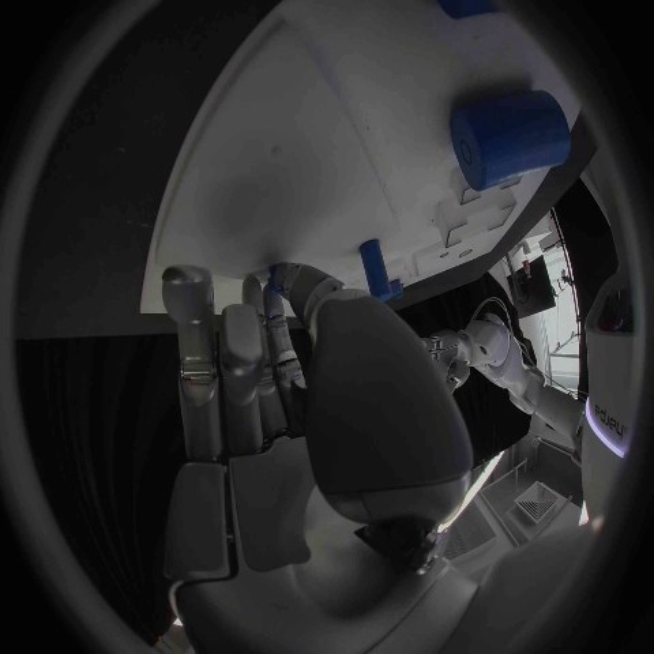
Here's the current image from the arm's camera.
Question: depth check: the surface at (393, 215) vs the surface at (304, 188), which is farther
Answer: The surface at (393, 215) is further.

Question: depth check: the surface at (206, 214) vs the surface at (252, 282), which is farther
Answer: The surface at (252, 282) is further.

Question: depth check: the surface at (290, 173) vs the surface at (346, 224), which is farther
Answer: The surface at (346, 224) is further.

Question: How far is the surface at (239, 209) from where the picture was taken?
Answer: Around 6.6 centimeters.

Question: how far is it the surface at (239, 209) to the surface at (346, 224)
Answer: roughly 6.2 centimeters

